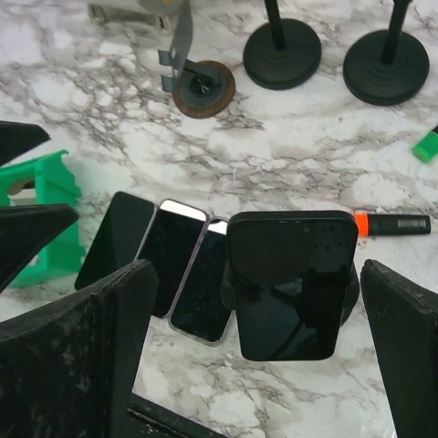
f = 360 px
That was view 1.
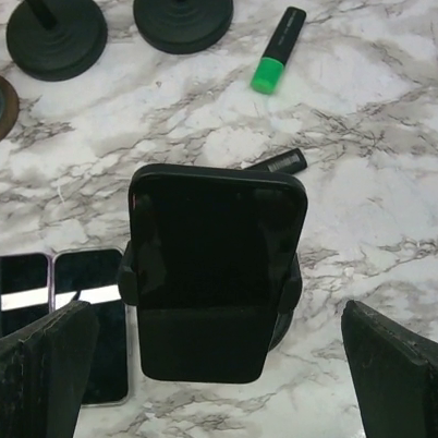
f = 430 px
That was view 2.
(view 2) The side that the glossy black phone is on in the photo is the left.
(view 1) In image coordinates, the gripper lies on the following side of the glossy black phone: left.
